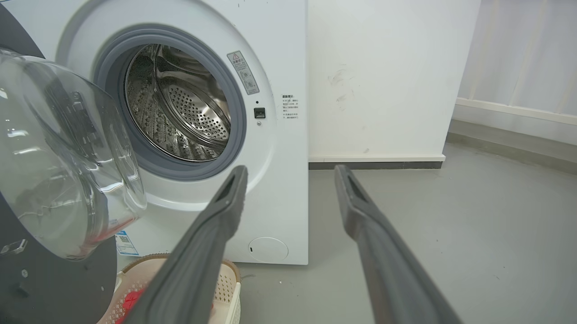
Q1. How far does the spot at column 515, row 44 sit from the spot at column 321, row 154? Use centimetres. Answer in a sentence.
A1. A straight line from the spot at column 321, row 154 to the spot at column 515, row 44 would be 119 centimetres long.

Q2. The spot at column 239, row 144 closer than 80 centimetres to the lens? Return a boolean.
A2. true

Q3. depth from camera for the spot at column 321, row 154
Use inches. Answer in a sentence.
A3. Measured from the camera, the spot at column 321, row 154 is 45 inches away.

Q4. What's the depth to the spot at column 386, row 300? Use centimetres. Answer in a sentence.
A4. The distance between the lens and the spot at column 386, row 300 is 6 centimetres.

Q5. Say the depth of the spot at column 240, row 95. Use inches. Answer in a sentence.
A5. The distance from the camera to the spot at column 240, row 95 is 18 inches.

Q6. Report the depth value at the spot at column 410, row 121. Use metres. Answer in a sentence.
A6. The depth of the spot at column 410, row 121 is 1.04 metres.

